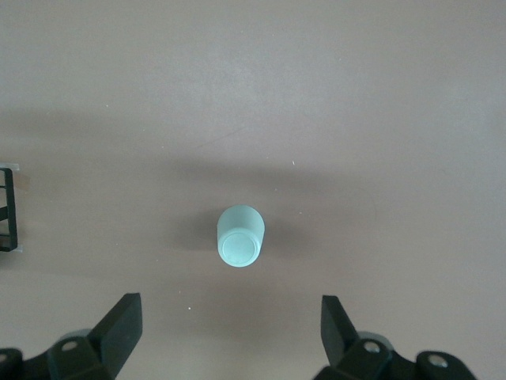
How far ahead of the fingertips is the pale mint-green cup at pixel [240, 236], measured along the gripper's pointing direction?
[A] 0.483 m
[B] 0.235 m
[B] 0.235 m
